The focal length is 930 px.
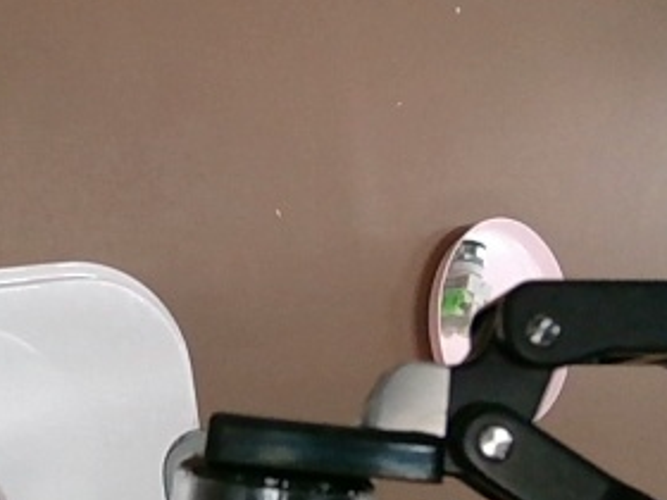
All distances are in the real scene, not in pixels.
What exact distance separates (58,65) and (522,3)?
0.502 meters

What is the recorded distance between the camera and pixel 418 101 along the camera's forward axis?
786 millimetres

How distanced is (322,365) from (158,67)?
9.77 inches

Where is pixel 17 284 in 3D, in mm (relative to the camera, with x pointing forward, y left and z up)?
(383, 134, -15)

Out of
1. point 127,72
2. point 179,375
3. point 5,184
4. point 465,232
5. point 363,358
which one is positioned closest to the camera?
point 179,375

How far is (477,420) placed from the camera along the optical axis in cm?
15.8

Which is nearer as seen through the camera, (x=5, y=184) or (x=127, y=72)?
(x=5, y=184)

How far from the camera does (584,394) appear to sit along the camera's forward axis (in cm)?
89.3

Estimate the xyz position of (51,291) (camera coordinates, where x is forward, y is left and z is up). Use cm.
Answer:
(39.1, 12.2, -1.8)

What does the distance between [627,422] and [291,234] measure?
0.447 m

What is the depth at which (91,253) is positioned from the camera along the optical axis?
1.871 ft

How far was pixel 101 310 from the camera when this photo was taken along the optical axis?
406 mm

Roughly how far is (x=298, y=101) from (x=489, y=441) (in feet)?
1.837

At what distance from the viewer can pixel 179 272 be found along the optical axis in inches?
24.14

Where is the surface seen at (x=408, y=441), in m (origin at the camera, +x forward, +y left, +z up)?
(0.150, -0.012, -0.031)

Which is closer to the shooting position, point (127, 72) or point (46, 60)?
point (46, 60)

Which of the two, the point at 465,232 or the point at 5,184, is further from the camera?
the point at 465,232

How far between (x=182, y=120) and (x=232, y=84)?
0.174 ft

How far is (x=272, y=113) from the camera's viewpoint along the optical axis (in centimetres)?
67.7

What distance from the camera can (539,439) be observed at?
159mm

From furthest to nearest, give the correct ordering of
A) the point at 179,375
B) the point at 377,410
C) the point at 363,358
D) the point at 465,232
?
the point at 465,232
the point at 363,358
the point at 179,375
the point at 377,410

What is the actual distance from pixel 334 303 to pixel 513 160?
26.0cm

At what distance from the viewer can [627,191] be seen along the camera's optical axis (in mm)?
991
